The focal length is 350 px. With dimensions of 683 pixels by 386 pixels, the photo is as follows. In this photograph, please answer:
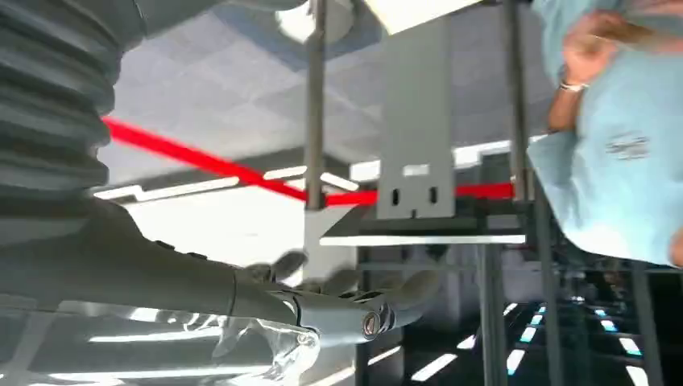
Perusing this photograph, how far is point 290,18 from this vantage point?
1.658 metres
